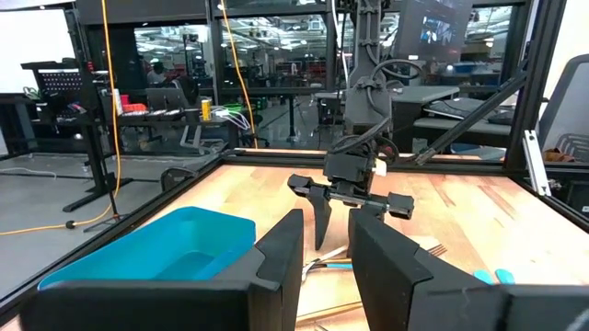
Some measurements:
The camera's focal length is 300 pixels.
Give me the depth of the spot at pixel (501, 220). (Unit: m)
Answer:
0.499 m, roughly.
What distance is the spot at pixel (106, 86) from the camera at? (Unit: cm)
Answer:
That's 210.3 cm.
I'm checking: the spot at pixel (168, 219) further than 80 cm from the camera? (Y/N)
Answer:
N
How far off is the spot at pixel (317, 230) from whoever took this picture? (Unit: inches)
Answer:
About 17.0 in.
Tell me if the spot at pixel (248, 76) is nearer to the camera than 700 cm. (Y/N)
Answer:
Y
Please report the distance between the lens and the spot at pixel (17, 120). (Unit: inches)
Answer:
148.7 in or so.
